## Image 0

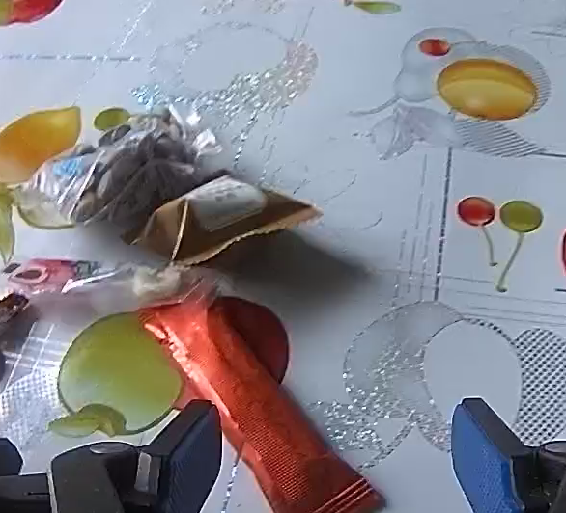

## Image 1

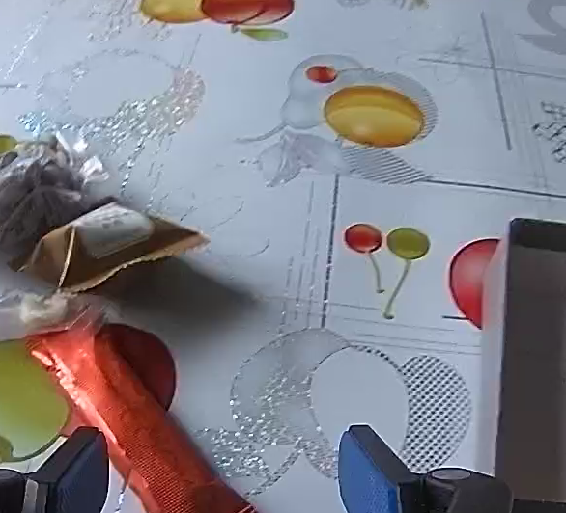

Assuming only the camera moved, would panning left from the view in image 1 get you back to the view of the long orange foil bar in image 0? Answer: Yes
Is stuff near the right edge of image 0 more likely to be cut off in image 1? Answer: No
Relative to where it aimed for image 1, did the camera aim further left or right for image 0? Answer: Left
